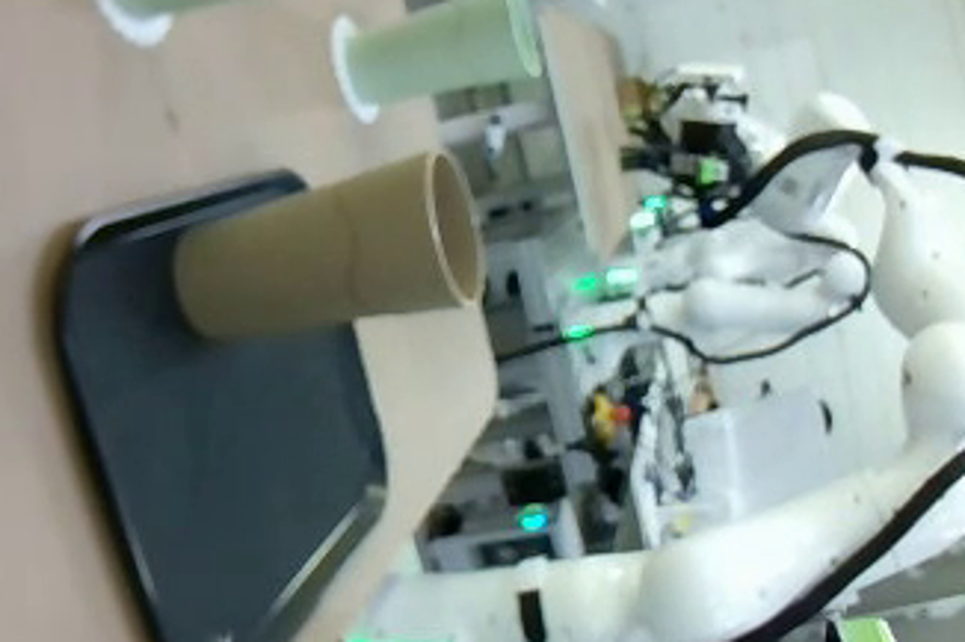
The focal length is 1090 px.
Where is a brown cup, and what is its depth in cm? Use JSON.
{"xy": [327, 258], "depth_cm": 55.7}
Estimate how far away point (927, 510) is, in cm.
95.4
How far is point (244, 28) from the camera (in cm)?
75.2
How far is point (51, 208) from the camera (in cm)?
50.0
